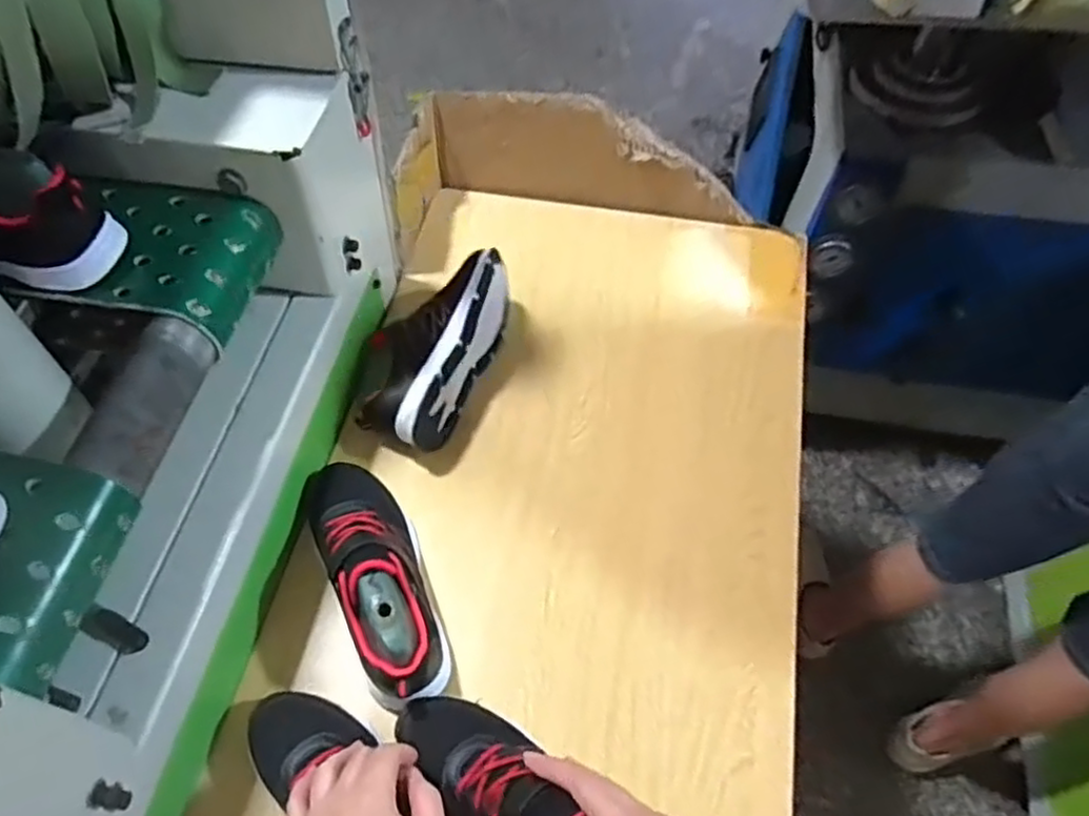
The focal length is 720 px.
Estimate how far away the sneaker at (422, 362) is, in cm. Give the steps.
Edge pixels: (487, 249), (385, 436)
Real size parallel to the image plane ≈ 23.1 cm
Size in the image = √((487 - 385)² + (436 - 249)²) = 213 px
Depth = focal length · real size / size in the image = 720 · 23.1 / 213 = 78.1 cm
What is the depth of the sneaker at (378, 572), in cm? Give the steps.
Edge pixels: (335, 462), (425, 697)
Real size parallel to the image plane ≈ 22.6 cm
Size in the image = √((425 - 335)² + (697 - 462)²) = 252 px
Depth = focal length · real size / size in the image = 720 · 22.6 / 252 = 64.6 cm
